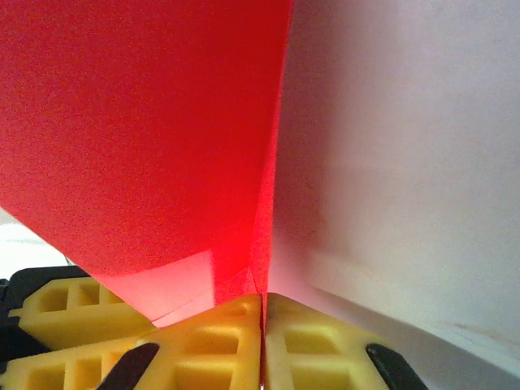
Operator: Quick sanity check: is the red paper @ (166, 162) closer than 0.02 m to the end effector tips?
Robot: No.
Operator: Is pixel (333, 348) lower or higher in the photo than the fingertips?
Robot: Lower.
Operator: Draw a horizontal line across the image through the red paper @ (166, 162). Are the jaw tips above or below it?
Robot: Below.
